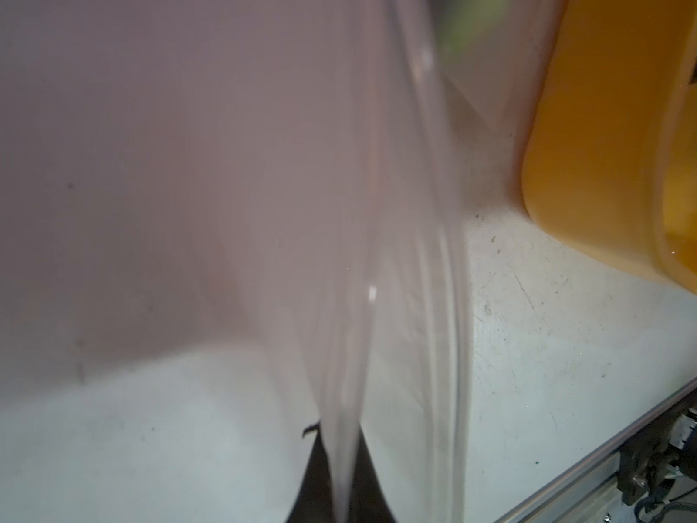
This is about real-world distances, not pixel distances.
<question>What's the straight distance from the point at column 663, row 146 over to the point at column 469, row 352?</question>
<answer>roughly 13.0 centimeters</answer>
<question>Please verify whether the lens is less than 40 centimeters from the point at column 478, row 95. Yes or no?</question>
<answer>Yes</answer>
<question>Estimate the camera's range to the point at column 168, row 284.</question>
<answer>Roughly 11.1 centimeters from the viewpoint.</answer>
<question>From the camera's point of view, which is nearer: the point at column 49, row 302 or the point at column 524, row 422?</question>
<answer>The closer one is the point at column 49, row 302.</answer>
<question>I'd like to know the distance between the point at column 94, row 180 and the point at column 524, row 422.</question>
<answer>It comes to 30.0 centimeters.</answer>
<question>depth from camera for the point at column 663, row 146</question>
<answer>About 12.1 centimeters.</answer>
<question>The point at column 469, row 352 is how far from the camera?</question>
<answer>Roughly 19.3 centimeters from the viewpoint.</answer>
